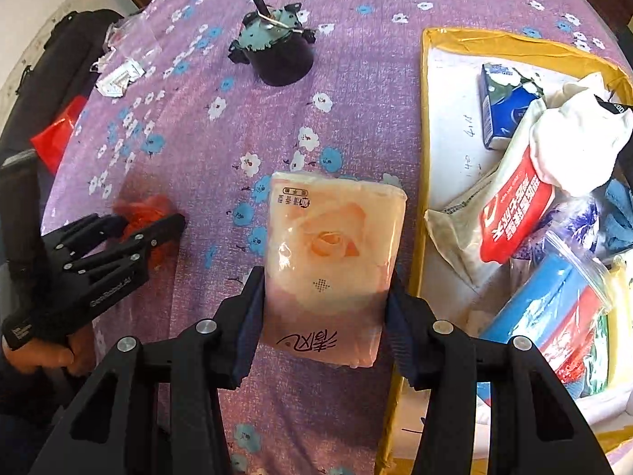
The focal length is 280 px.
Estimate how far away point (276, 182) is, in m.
0.107
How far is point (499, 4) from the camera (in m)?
0.227
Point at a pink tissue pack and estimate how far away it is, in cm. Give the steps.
Location: (334, 233)
Edge pixels: (265, 261), (390, 278)
Apparent size = √((390 − 265)² + (278 − 261)²) = 126 px
True size ≈ 4.8 cm
Distance from the camera = focal length × true size / apparent size = 280 × 4.8 / 126 = 10.7 cm
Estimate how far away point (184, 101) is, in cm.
28.4
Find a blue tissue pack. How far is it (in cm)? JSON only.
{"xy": [505, 98], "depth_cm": 16.0}
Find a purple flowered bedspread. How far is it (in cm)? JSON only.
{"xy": [197, 132], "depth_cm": 25.9}
